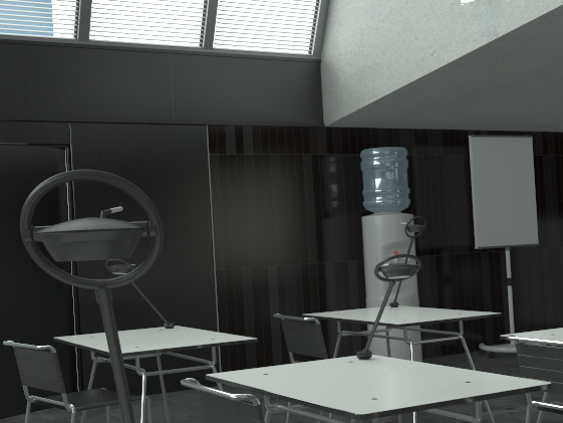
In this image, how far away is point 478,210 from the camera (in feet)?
25.0

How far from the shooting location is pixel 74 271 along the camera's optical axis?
6.18 m

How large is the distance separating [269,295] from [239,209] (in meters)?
0.72

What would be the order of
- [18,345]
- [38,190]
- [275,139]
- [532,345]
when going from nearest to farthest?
1. [38,190]
2. [532,345]
3. [18,345]
4. [275,139]

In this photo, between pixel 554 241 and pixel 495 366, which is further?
pixel 554 241

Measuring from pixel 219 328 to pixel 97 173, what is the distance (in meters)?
5.89

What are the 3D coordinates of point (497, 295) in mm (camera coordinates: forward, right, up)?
(8189, 1951, -767)

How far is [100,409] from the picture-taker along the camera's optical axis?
19.4ft

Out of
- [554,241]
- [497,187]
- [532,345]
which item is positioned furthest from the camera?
[554,241]

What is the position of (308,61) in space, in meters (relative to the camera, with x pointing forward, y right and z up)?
(7.26, 0.22, 1.21)

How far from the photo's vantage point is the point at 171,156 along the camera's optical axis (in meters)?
6.59

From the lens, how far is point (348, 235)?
7.36m

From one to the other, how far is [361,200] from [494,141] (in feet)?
4.21

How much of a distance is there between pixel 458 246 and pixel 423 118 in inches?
49.5

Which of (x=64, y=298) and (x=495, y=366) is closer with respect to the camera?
(x=64, y=298)

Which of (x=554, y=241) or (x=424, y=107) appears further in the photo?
(x=554, y=241)

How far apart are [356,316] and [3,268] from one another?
7.91 ft

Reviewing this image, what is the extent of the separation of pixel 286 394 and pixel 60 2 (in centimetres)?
437

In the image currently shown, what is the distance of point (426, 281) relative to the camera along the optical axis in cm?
776

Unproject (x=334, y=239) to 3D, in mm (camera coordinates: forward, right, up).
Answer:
(7289, 430, -230)

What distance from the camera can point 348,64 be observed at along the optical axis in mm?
7014

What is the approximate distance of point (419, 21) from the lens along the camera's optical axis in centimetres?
630

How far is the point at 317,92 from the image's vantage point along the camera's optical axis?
7294 mm
